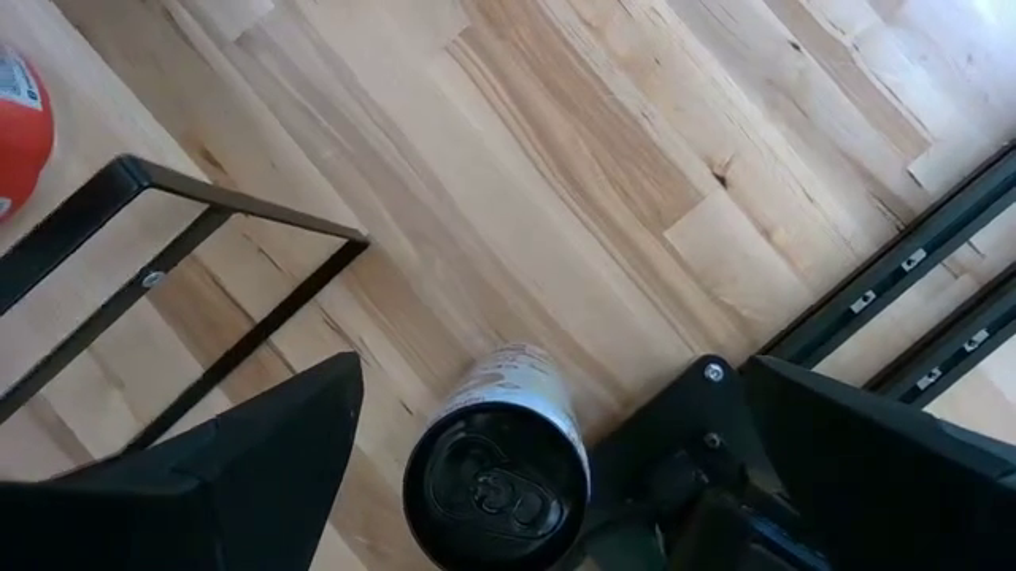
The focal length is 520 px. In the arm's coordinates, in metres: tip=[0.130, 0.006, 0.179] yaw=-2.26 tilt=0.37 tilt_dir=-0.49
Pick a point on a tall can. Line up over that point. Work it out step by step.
Tall can: pixel (496, 484)
Where the gripper would land: (561, 319)
Gap right in the image ≈ -0.019 m
Gap up in the image ≈ -0.039 m
Image right, in the arm's axes = (cos(yaw), sin(yaw)) = (cos(-2.26), sin(-2.26)) = (-0.636, -0.772)
Image up, in the arm's axes = (-sin(yaw), cos(yaw)) = (0.772, -0.636)
Move = gap right × image right + gap up × image up = -0.019 × (-0.636, -0.772) + (-0.039) × (0.772, -0.636) = (-0.018, 0.039) m
Target = tip + move = (0.130, 0.006) + (-0.018, 0.039) = (0.112, 0.045) m
Length of the move = √((-0.018)² + 0.039²) = 0.043 m
Lined up to begin with (within 0.02 m)? 0.043 ≥ 0.02, so no
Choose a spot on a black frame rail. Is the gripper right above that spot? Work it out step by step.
Black frame rail: pixel (129, 176)
Where the gripper would land: (561, 319)
Gap right in the image ≈ -0.109 m
Gap up in the image ≈ 0.045 m
Image right, in the arm's axes = (cos(yaw), sin(yaw)) = (cos(-2.26), sin(-2.26)) = (-0.636, -0.772)
Image up, in the arm's axes = (-sin(yaw), cos(yaw)) = (0.772, -0.636)
Move = gap right × image right + gap up × image up = -0.109 × (-0.636, -0.772) + 0.045 × (0.772, -0.636) = (0.104, 0.056) m
Target = tip + move = (0.130, 0.006) + (0.104, 0.056) = (0.234, 0.062) m
Length of the move = √(0.104² + 0.056²) = 0.118 m
Lined up (within 0.02 m)? 0.118 ≥ 0.02, so no
